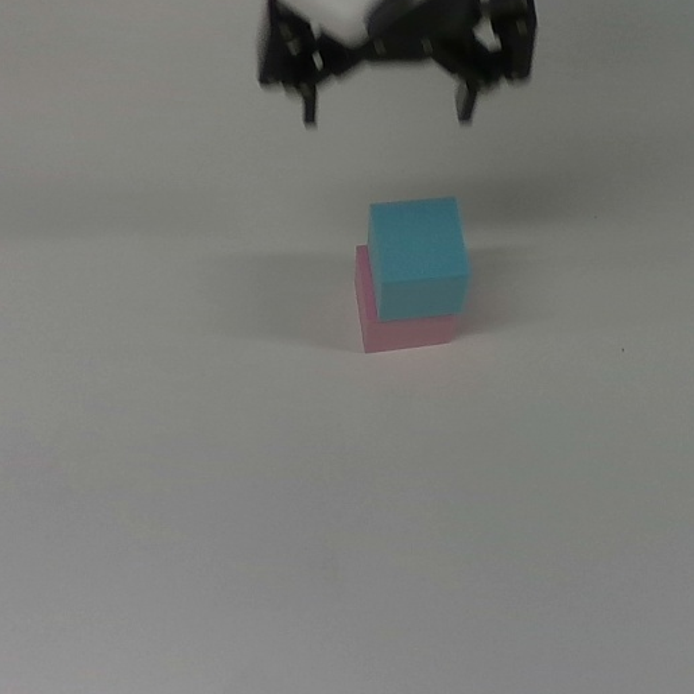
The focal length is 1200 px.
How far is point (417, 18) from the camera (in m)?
0.58
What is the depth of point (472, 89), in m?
0.68
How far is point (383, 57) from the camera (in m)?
0.65
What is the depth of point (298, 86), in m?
0.66
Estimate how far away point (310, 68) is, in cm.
65.4
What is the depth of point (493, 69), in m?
0.67
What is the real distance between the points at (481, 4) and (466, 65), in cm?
3.5
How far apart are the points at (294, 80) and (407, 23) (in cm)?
10.4
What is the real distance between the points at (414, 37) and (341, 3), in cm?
9.3
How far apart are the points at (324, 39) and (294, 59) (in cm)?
2.2
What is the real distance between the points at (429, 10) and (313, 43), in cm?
10.6
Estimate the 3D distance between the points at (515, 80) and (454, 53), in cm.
4.9
